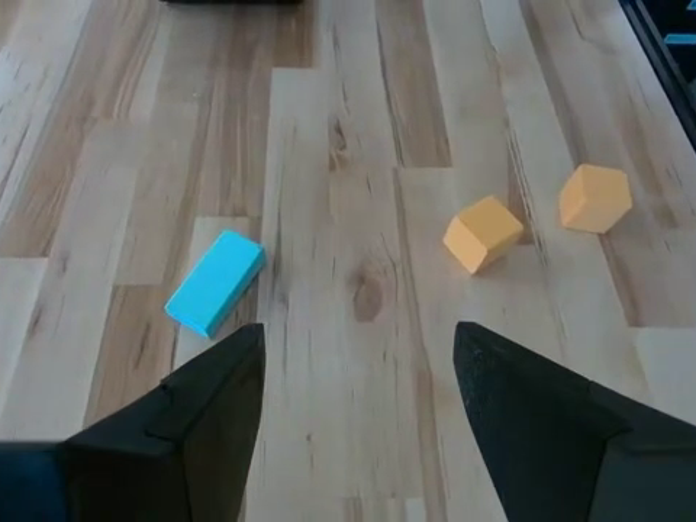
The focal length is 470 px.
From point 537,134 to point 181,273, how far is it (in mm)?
272

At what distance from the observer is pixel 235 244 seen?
0.275 meters

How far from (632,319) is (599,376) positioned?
1.78 inches

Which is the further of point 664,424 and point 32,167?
point 32,167

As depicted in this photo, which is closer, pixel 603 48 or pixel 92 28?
pixel 92 28

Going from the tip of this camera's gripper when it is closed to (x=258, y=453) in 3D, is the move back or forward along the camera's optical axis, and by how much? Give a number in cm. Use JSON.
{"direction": "forward", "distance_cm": 12.6}

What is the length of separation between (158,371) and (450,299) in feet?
0.565

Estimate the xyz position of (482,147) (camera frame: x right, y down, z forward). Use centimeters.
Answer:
(9.6, -8.2, 34.6)

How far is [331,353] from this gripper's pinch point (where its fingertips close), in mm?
158

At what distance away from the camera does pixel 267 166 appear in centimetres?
32.4

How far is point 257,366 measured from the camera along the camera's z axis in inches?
3.64

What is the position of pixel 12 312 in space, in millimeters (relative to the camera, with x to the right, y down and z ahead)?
(-195, 30, 260)

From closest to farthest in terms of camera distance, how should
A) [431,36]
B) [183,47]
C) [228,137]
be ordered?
[228,137] < [183,47] < [431,36]

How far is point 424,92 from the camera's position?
37.0 cm

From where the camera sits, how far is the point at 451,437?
246 mm

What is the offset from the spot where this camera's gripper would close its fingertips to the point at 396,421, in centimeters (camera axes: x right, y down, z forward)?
(2.1, 6.5, 13.9)

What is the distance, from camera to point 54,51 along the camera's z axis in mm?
366

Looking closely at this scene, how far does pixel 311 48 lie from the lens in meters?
0.387

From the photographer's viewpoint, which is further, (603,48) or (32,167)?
(603,48)

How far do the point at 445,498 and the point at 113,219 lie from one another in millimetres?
254

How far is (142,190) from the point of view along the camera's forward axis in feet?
1.008

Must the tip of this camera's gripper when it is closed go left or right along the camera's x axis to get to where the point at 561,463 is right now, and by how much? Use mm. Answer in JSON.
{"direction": "right", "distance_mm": 27}

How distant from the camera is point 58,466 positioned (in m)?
0.034

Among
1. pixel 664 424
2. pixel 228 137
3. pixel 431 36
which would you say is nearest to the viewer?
pixel 664 424

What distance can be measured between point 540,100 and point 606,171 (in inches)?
3.99

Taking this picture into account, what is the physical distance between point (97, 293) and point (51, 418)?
0.237 ft

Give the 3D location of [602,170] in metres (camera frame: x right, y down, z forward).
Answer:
(0.158, -0.056, 0.300)
